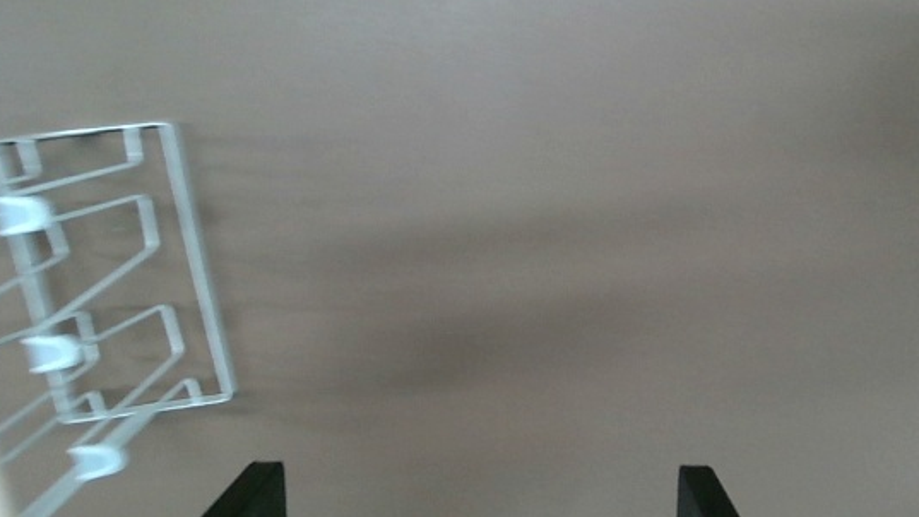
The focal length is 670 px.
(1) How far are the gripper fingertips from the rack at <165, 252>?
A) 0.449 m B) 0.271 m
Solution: A
